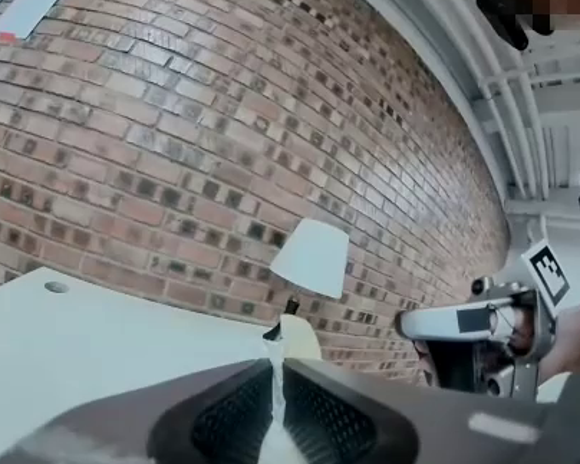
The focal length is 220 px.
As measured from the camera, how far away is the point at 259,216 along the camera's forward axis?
0.650m

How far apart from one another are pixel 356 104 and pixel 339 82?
0.108 m

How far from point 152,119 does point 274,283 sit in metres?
0.604

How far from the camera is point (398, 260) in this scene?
98.8 centimetres

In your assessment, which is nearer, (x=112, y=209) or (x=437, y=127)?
(x=112, y=209)

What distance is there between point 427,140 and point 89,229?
148.2cm

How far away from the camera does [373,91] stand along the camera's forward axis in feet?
2.785

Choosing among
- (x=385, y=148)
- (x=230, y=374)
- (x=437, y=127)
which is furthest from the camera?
(x=437, y=127)

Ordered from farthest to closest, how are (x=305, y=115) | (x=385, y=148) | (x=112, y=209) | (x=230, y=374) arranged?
(x=385, y=148) → (x=305, y=115) → (x=112, y=209) → (x=230, y=374)

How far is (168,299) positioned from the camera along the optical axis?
537 mm

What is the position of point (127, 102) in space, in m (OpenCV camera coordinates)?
(-0.423, -0.357, 0.449)

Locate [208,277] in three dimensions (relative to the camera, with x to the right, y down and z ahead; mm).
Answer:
(-233, 132, 589)

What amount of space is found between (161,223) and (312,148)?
0.528 metres

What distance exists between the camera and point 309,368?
9.2cm

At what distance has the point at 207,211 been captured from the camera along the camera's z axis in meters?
0.577

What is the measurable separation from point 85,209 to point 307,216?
25.85 inches

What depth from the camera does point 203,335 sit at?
458mm

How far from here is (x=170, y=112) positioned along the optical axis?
50.7 centimetres

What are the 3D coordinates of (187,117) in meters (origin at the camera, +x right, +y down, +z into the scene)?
(-0.276, -0.324, 0.530)

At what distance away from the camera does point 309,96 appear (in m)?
0.703

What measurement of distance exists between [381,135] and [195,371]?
3.376ft

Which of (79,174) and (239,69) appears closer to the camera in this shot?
(79,174)

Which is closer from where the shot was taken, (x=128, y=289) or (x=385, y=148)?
(x=128, y=289)
